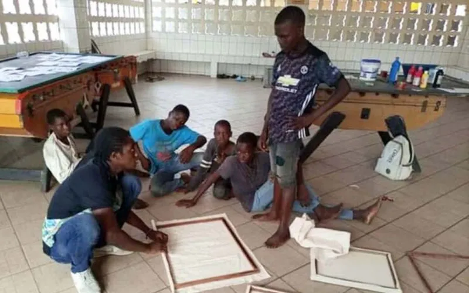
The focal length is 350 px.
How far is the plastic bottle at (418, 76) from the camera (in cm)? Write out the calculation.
Edges: (420, 66), (414, 86)
Real span ≈ 18.0 cm
Span in the image = √((420 − 414)² + (86 − 66)²) = 21 px
Distance from the camera = focal length × real span / span in the image = 350 × 18.0 / 21 = 300.0 cm
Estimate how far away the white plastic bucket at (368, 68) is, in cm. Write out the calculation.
Edges: (370, 58), (370, 81)
Real span ≈ 20.4 cm
Span in the image = 81 − 58 = 23 px
Distance from the camera = focal length × real span / span in the image = 350 × 20.4 / 23 = 310.4 cm
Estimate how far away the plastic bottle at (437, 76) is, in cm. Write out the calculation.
Edges: (441, 68), (434, 87)
Real span ≈ 18.1 cm
Span in the image = √((441 − 434)² + (87 − 68)²) = 20 px
Distance from the camera = focal length × real span / span in the image = 350 × 18.1 / 20 = 316.8 cm
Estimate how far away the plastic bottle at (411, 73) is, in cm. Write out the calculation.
Edges: (413, 65), (407, 82)
Real span ≈ 17.1 cm
Span in the image = √((413 − 407)² + (82 − 65)²) = 18 px
Distance from the camera = focal length × real span / span in the image = 350 × 17.1 / 18 = 332.5 cm
